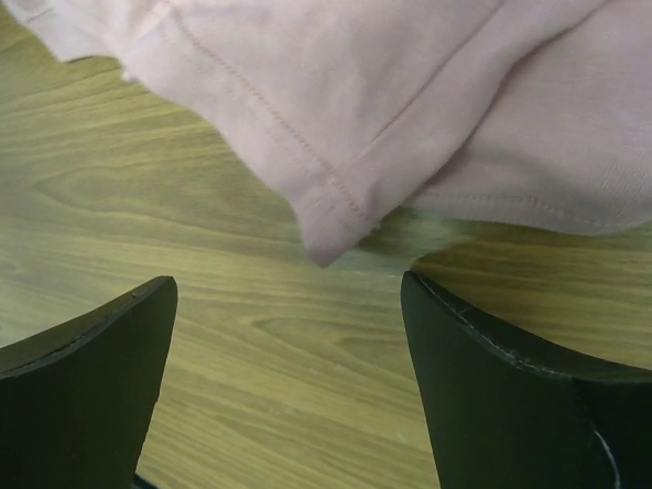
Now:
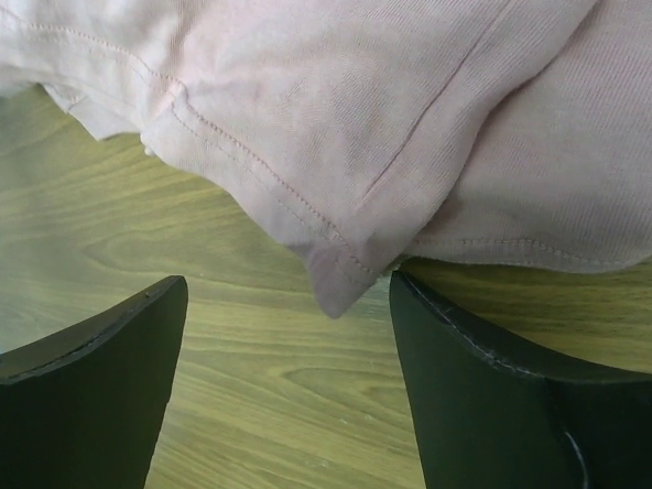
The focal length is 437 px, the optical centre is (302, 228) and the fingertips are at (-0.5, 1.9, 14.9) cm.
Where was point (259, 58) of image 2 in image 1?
out of view
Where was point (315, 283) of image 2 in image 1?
[305, 231]
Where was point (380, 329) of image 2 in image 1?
[362, 282]
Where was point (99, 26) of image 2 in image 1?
out of view
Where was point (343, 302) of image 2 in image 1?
[334, 251]
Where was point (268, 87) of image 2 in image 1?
[277, 14]
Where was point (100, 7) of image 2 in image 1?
out of view
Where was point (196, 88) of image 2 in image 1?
[189, 9]
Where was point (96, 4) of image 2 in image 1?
out of view
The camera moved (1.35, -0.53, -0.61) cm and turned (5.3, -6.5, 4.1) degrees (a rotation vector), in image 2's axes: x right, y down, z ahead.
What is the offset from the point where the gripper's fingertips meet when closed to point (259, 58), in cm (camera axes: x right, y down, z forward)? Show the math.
Match in image 1: out of view, so can't triangulate
Depth by eye ≈ 13.5 cm
Right of the camera = (x - centre x) × depth / focal length = (259 - 302) × 13.5 / 437 = -1.3 cm
Down from the camera = (y - centre y) × depth / focal length = (58 - 228) × 13.5 / 437 = -5.3 cm
Offset = (right, down, depth) - fingertips = (-1.3, -5.3, 13.5) - (-0.5, 1.9, 14.9) = (-0.8, -7.2, -1.4) cm
If I closed now, would that point be between the fingertips? no
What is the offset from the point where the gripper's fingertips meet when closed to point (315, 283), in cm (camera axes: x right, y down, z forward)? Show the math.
Match in image 1: (305, 231)
Lens distortion: small
Without the rotation = (305, 231) rotated by (-5.3, 6.5, -4.1) degrees = (357, 270)
Disparity in x = 357 - 315 = 42 px
Pixels from centre = 357 - 302 = 55 px
Depth = (focal length × move right - pixels from centre × move ahead) / disparity = (437 × 1.35 - 55 × (-0.61)) / 42 = (589.95 - (-33.55)) / 42 = 623.5 / 42 = 14.8 cm
Right of the camera = (x - centre x) × depth / focal length = (315 - 302) × 14.8 / 437 = 0.4 cm
Down from the camera = (y - centre y) × depth / focal length = (283 - 228) × 14.8 / 437 = 1.9 cm
Offset = (right, down, depth) - fingertips = (0.4, 1.9, 14.8) - (-0.5, 1.9, 14.9) = (0.9, 0.0, -0.1) cm
If I closed now, would that point be between the fingertips? yes
